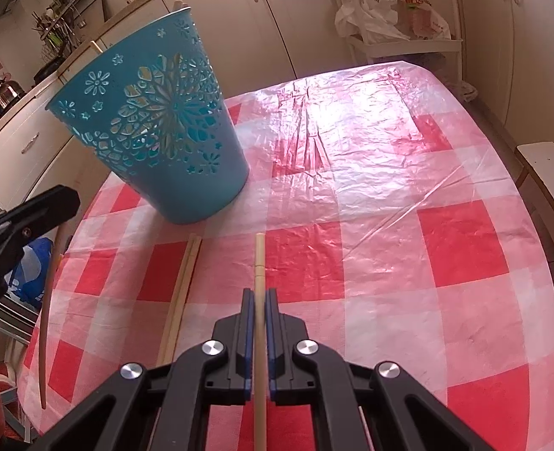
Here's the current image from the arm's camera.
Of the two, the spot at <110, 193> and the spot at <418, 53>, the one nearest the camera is the spot at <110, 193>.
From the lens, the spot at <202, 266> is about 7.6in away.
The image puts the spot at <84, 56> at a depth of 31.9in.
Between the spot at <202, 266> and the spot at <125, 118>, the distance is 4.8in.
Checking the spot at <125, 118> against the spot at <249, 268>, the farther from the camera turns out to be the spot at <249, 268>.
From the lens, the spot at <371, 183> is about 7.5in away.
